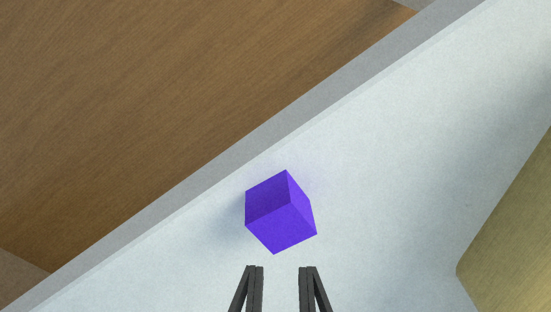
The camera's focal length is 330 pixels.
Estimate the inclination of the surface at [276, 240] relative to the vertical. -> About 90°
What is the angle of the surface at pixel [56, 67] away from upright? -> About 90°
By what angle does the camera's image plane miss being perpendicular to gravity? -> About 34°
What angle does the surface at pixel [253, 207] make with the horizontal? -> About 90°
